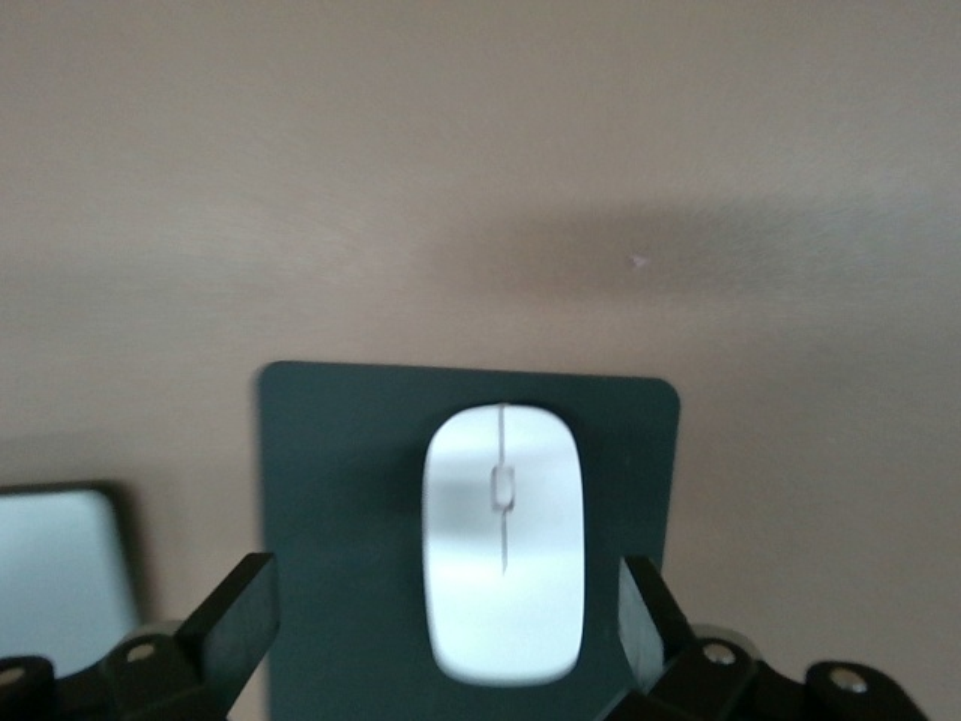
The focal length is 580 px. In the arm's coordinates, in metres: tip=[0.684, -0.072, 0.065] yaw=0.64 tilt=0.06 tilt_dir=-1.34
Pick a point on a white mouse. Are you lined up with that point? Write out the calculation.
White mouse: pixel (500, 565)
Going straight down, the gripper lands at: (459, 521)
Offset right in the picture ≈ 0.015 m
Offset up in the picture ≈ -0.017 m
Picture right, in the arm's axes = (cos(yaw), sin(yaw)) = (cos(0.64), sin(0.64)) = (0.802, 0.597)
Picture up, in the arm's axes = (-sin(yaw), cos(yaw)) = (-0.597, 0.802)
Move = offset right * picture right + offset up * picture up = 0.015 * (0.802, 0.597) + (-0.017) * (-0.597, 0.802) = (0.022, -0.005) m
Goal = tip + move = (0.684, -0.072) + (0.022, -0.005) = (0.706, -0.077) m
Length of the move = sqrt(0.022^2 + (-0.005)^2) = 0.023 m
Lined up (within 0.02 m)? 0.023 >= 0.02, so no
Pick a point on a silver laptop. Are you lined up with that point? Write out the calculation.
Silver laptop: pixel (60, 577)
Going straight down, the gripper lands at: (459, 521)
Offset right in the picture ≈ -0.160 m
Offset up in the picture ≈ -0.028 m
Picture right, in the arm's axes = (cos(yaw), sin(yaw)) = (cos(0.64), sin(0.64)) = (0.802, 0.597)
Picture up, in the arm's axes = (-sin(yaw), cos(yaw)) = (-0.597, 0.802)
Move = offset right * picture right + offset up * picture up = -0.160 * (0.802, 0.597) + (-0.028) * (-0.597, 0.802) = (-0.112, -0.118) m
Goal = tip + move = (0.684, -0.072) + (-0.112, -0.118) = (0.572, -0.190) m
Length of the move = sqrt((-0.112)^2 + (-0.118)^2) = 0.163 m
Lined up (within 0.02 m)? 0.163 >= 0.02, so no
